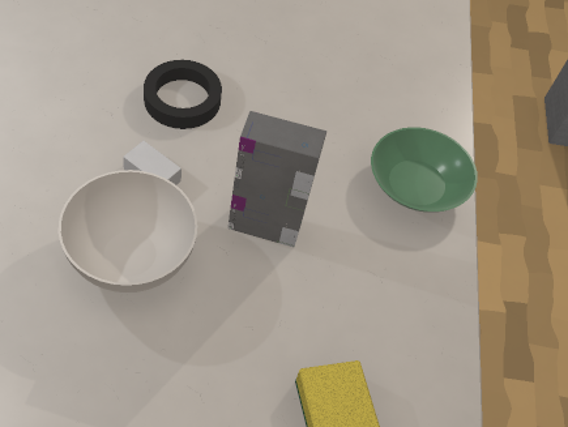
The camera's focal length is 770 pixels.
Operator: What's farther from the viewpoint: point x=204, y=73 or the bowl at pixel x=128, y=230?
Robot: point x=204, y=73
Operator: What's farther from the viewpoint: point x=286, y=183 or point x=154, y=84?
Robot: point x=154, y=84
Operator: the camera and the block at pixel x=152, y=162 more than 25 inches apart? Yes or no?
Robot: yes
